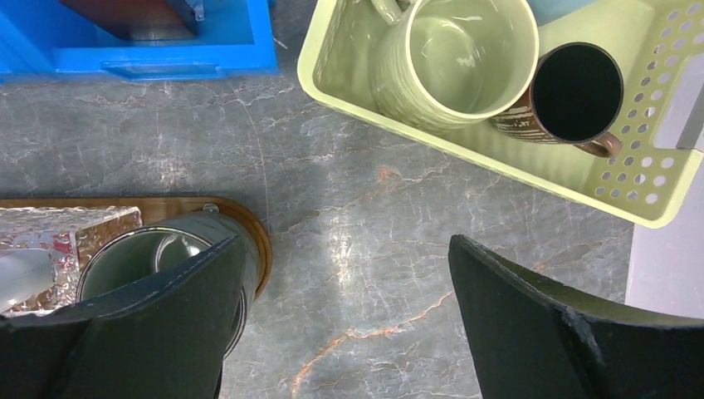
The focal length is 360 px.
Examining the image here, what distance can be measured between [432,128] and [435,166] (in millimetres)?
64

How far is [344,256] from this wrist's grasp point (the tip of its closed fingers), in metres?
0.178

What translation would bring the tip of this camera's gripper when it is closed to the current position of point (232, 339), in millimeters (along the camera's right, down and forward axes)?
(-65, 62, 52)

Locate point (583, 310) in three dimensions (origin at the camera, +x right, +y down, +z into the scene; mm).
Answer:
(45, 21, 69)

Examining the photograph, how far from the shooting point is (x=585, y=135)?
0.814 ft

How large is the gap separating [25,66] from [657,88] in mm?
469

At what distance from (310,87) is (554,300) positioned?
18.3 cm

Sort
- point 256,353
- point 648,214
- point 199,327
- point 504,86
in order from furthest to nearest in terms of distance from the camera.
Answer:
point 256,353
point 648,214
point 504,86
point 199,327

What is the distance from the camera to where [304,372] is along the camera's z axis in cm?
33.4

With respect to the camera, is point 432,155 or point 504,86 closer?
point 504,86

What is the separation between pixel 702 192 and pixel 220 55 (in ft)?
1.447

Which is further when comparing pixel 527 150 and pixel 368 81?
pixel 527 150

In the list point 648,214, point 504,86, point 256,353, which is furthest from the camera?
point 256,353

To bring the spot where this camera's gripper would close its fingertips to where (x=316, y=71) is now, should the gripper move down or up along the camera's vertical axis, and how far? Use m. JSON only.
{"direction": "up", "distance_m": 0.102}

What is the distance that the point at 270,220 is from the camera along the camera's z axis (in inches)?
12.27

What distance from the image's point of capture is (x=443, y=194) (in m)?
0.328

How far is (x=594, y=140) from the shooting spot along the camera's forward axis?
242mm

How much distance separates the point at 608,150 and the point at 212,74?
29.7cm

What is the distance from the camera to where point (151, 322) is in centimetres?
7.8

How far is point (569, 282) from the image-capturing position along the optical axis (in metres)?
0.358

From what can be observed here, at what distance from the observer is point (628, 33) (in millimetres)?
326

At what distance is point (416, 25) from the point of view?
0.296m

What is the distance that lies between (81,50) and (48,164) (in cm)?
11.2

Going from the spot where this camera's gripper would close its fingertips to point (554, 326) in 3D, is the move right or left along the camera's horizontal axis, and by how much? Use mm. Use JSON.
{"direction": "right", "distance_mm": 43}

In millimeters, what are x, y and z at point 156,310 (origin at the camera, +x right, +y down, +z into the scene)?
(-44, 25, 80)

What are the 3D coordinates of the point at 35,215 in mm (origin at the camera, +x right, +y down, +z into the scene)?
(-195, 9, 220)

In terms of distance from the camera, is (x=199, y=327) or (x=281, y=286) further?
(x=281, y=286)
